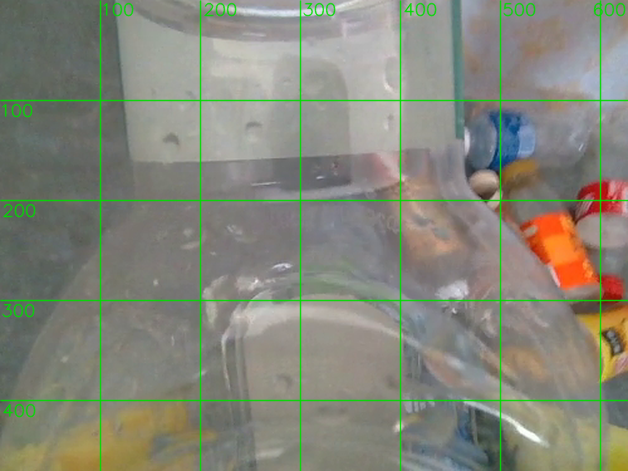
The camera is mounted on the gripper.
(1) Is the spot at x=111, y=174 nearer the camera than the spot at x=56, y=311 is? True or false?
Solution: false
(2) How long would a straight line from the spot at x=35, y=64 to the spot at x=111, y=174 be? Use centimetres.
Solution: 14.5
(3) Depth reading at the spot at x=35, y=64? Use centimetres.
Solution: 48.2
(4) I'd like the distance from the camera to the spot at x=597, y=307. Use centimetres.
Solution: 45.7
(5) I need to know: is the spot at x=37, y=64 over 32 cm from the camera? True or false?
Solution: true
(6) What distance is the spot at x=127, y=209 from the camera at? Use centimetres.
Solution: 43.6
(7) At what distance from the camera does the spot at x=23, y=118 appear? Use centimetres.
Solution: 45.2
